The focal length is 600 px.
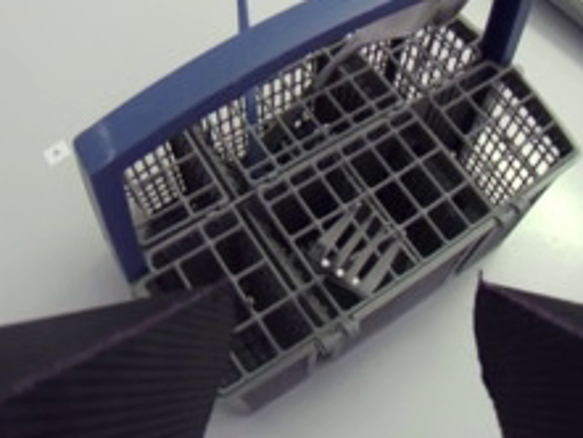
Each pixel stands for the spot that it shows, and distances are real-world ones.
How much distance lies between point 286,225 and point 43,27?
0.328 m

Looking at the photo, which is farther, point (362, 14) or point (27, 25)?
point (27, 25)

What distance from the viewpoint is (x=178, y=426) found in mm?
88

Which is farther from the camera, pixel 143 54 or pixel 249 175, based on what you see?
pixel 143 54

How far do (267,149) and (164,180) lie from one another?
5.2 centimetres

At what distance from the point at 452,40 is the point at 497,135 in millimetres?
62

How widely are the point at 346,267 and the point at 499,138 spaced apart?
10.3 cm

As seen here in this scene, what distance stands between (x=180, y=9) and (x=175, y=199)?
0.847ft

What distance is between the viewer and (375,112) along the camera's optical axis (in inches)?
11.34

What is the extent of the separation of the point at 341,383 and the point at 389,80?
0.182 meters

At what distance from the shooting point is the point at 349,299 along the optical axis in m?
0.263

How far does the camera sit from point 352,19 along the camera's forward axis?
0.190m

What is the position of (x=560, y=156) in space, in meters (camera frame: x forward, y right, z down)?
(0.290, 0.141, -0.030)

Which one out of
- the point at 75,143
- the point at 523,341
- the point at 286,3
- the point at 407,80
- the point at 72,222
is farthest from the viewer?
the point at 286,3

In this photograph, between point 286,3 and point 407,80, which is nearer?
point 407,80

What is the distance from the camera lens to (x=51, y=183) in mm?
407

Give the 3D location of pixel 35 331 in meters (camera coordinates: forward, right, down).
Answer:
(0.070, -0.032, 0.015)

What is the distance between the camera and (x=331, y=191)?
270mm

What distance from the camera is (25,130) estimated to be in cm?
42.5

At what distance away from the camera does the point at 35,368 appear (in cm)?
5.6

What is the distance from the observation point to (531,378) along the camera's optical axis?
0.083 metres

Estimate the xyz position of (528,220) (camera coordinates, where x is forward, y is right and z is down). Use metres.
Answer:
(0.396, 0.165, 0.004)

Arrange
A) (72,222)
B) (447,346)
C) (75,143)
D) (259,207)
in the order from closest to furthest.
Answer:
(75,143) < (259,207) < (447,346) < (72,222)
